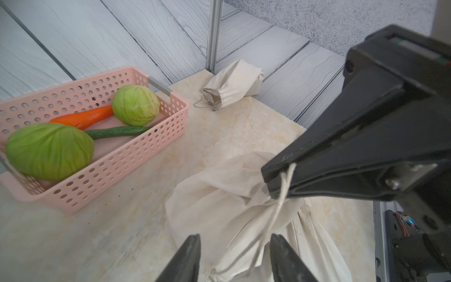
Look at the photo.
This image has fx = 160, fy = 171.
fingertips to the pink basket @ (119, 153) under 500 millimetres?
Answer:
Yep.
